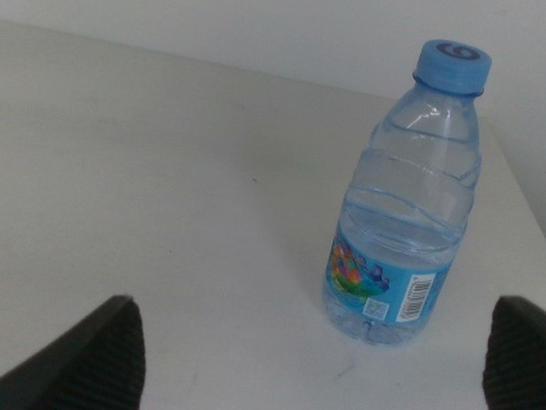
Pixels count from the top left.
The estimated depth of the bottle @ (410,193) from the camera is twenty-seven centimetres.
Measured across, the bottle @ (410,193) comes to six centimetres.
